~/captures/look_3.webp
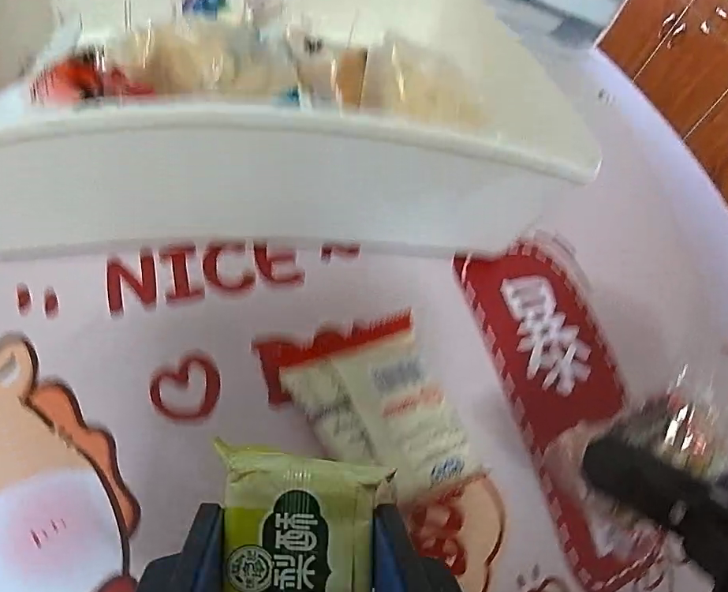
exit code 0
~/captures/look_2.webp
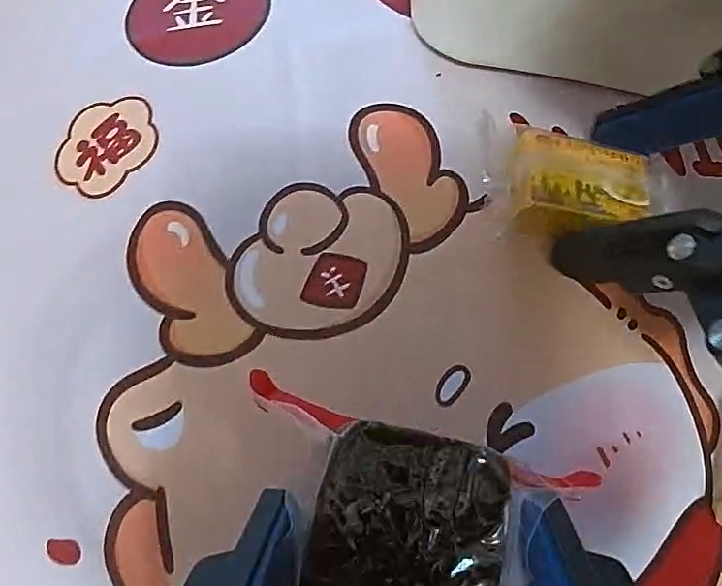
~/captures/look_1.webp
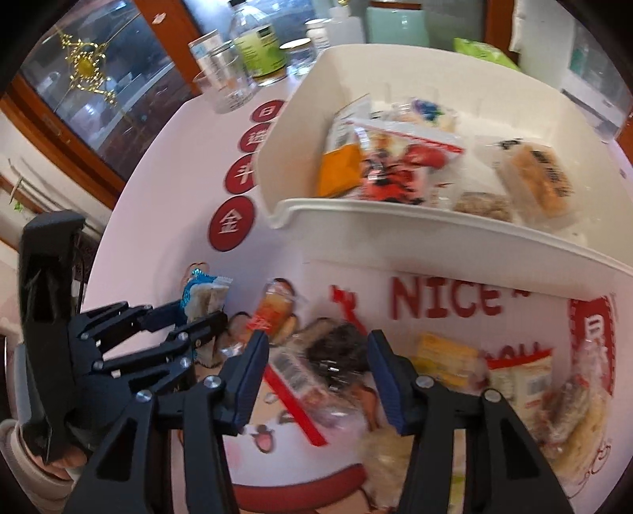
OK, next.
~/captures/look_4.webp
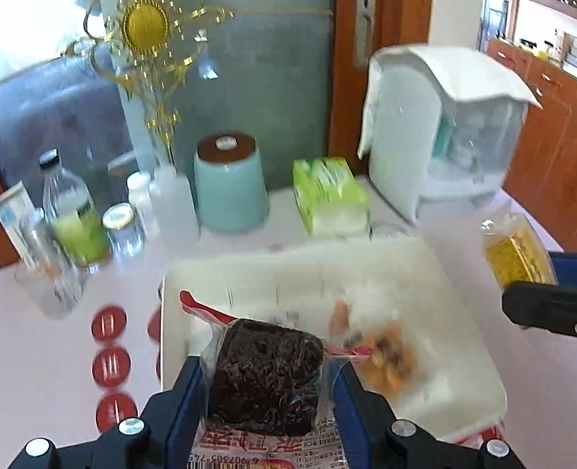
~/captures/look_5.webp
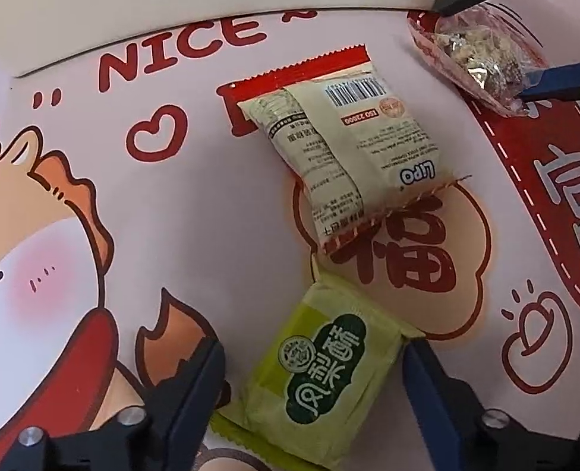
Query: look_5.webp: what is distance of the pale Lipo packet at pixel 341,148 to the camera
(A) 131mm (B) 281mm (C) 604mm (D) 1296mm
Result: (A) 131mm
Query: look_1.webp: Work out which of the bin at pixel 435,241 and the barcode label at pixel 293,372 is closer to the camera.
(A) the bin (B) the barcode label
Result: (A) the bin
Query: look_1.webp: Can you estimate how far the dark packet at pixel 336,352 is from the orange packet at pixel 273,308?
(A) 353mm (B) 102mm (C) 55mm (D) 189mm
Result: (C) 55mm
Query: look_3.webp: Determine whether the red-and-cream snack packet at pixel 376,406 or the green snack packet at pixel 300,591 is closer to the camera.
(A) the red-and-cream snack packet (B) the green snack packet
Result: (B) the green snack packet
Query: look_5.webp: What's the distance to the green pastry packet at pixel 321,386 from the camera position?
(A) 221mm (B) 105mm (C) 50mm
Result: (B) 105mm
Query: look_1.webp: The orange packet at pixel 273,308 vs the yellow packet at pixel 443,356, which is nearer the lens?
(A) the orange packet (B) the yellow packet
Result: (B) the yellow packet
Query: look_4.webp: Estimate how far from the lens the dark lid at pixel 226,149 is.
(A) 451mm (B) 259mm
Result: (A) 451mm
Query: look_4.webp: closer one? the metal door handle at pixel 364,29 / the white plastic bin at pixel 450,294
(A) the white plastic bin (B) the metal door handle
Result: (A) the white plastic bin
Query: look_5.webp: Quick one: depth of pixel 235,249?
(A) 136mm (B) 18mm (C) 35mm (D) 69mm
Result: (A) 136mm
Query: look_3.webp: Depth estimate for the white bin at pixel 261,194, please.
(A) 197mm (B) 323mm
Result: (A) 197mm
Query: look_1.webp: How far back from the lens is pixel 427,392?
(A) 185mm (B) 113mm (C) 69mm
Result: (C) 69mm
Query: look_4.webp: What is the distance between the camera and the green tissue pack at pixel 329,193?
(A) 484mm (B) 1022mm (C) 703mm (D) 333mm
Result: (A) 484mm
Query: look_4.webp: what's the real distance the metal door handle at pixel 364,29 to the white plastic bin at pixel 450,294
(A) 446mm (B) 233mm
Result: (A) 446mm
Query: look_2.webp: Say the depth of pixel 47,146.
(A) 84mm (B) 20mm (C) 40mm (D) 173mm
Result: (D) 173mm
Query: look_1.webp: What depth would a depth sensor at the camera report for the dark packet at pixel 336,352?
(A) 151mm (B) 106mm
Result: (A) 151mm
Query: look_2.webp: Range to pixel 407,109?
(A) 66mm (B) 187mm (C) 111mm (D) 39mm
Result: (B) 187mm
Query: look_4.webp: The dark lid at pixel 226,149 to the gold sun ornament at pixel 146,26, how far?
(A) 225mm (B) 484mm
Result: (A) 225mm
